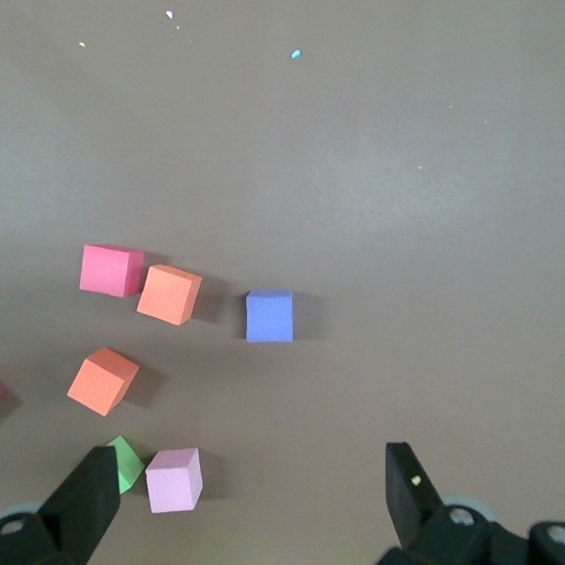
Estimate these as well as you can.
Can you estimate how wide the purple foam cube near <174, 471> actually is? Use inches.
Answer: 3
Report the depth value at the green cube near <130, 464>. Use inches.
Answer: 25
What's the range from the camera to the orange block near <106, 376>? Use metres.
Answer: 0.60
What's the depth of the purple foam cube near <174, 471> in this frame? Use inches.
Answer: 24
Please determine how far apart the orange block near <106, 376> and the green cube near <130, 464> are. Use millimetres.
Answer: 142
